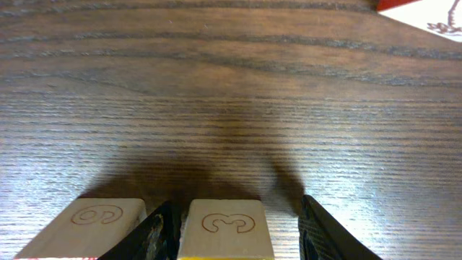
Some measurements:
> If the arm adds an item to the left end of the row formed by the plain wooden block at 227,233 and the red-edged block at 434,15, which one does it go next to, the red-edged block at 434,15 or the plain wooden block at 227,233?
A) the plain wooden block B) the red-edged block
A
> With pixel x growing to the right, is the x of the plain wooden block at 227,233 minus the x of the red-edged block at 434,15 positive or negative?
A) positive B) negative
B
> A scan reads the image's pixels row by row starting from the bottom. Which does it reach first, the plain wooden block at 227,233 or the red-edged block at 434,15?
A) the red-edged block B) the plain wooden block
B
